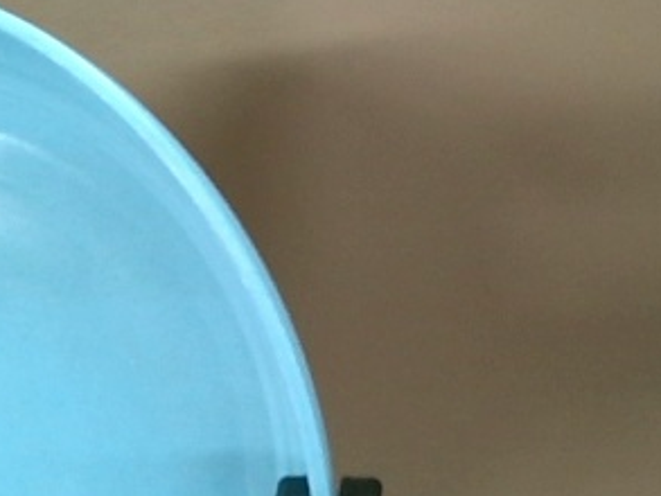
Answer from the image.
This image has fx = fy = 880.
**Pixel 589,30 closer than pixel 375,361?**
yes

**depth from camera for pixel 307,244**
~336 mm

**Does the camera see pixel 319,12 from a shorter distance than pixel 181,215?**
no

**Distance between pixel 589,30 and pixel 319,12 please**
~96 mm

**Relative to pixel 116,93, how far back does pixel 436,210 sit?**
~168 mm

